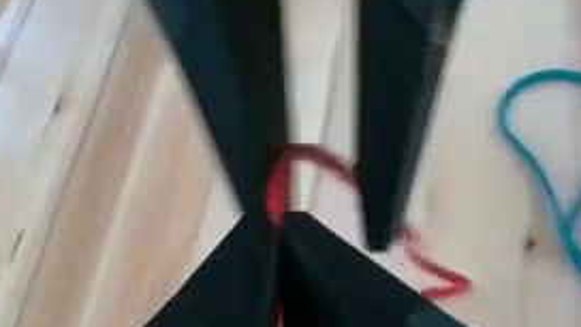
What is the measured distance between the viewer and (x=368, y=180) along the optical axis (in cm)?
11.2

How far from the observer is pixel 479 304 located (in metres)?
0.23

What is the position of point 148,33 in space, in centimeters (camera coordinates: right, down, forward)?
(-7.5, -6.8, 35.3)

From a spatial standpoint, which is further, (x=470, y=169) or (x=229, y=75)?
(x=470, y=169)

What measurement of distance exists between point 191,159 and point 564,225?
148mm

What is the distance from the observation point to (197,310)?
0.240ft

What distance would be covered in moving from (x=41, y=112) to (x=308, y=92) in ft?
0.49

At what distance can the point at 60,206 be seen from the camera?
12.29 inches

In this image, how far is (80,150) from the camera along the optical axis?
32.6 cm

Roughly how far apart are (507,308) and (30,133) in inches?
9.55

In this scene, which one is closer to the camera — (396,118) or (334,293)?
(334,293)

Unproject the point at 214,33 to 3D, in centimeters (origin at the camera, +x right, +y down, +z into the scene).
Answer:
(-1.3, -2.2, 11.5)

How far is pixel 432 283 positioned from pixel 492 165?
0.05 meters

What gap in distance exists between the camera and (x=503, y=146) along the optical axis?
0.25 metres

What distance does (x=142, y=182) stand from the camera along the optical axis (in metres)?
0.30

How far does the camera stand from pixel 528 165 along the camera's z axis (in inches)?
9.57

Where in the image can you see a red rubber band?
(285, 187)

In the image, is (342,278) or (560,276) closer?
(342,278)
